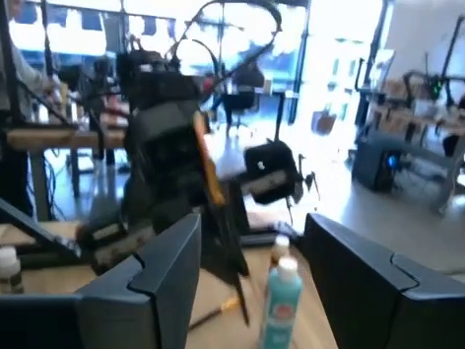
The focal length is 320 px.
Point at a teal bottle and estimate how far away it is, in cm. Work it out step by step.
Position in the image: (282, 295)
Opposite edges: (265, 303), (296, 308)
Size in the image = √((296 - 265)² + (308 - 303)²) = 31 px
Actual size ≈ 4.4 cm
Distance from the camera = focal length × actual size / size in the image = 320 × 4.4 / 31 = 45.4 cm
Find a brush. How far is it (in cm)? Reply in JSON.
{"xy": [212, 187], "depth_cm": 24.6}
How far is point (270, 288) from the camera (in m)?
0.455
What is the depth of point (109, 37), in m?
3.892
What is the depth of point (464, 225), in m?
2.863
